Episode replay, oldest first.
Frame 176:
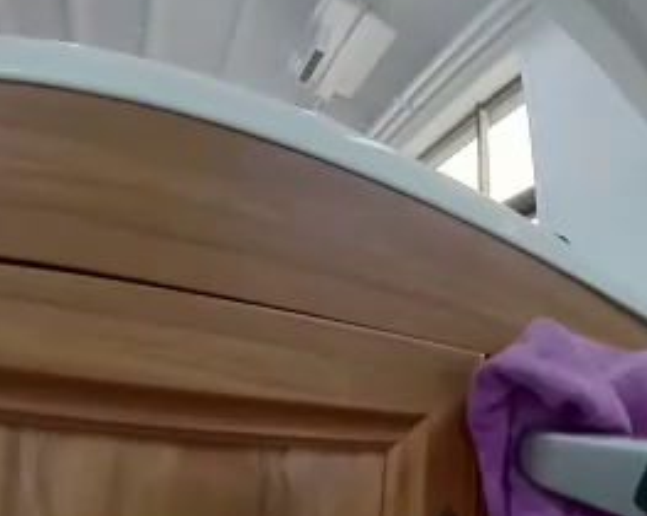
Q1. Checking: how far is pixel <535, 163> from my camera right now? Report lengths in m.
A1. 3.21 m

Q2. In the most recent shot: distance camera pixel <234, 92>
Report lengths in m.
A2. 0.17 m

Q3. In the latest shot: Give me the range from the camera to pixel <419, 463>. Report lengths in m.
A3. 0.14 m

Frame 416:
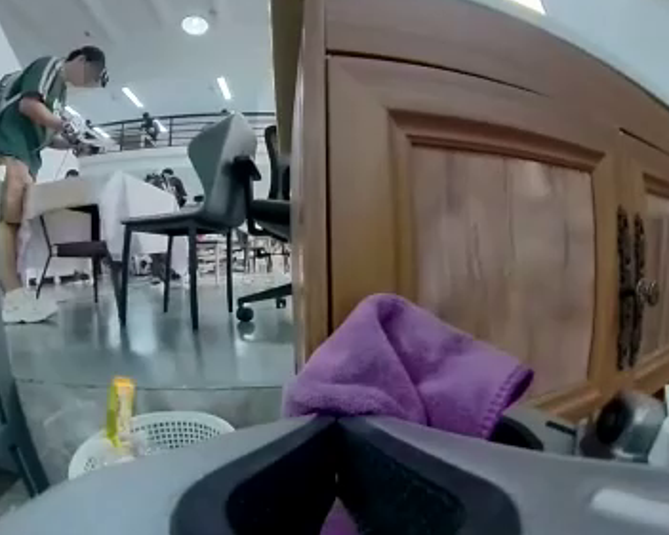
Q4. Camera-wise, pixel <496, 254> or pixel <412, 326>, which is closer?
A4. pixel <412, 326>

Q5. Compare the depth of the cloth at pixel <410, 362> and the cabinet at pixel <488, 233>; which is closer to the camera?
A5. the cloth

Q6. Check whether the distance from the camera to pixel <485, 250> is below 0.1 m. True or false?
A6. false

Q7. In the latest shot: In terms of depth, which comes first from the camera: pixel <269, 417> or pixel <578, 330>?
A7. pixel <578, 330>

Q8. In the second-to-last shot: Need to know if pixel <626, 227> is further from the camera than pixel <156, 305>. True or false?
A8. true

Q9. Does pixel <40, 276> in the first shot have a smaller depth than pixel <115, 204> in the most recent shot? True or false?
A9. true

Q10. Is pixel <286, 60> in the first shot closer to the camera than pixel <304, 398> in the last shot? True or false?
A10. false

